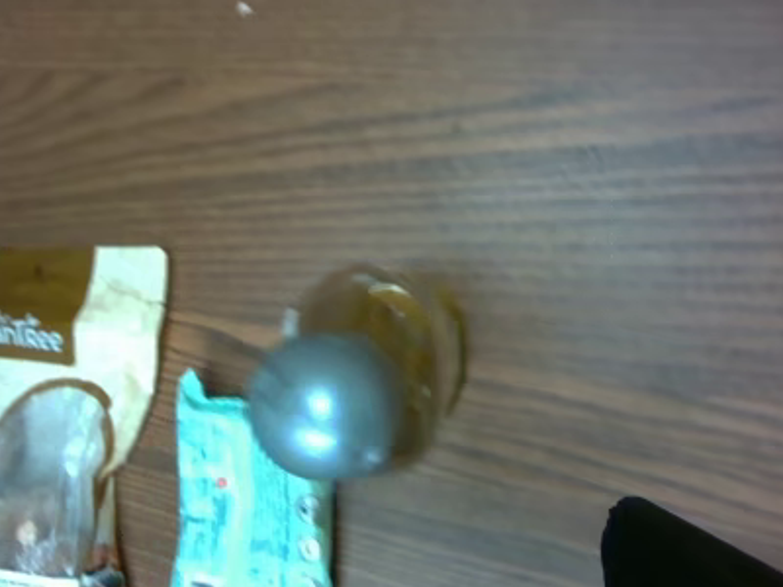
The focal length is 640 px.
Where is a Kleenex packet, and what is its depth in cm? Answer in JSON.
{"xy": [251, 580], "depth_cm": 28.2}
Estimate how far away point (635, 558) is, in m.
0.09
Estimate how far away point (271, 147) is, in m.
0.31
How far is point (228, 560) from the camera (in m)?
0.28
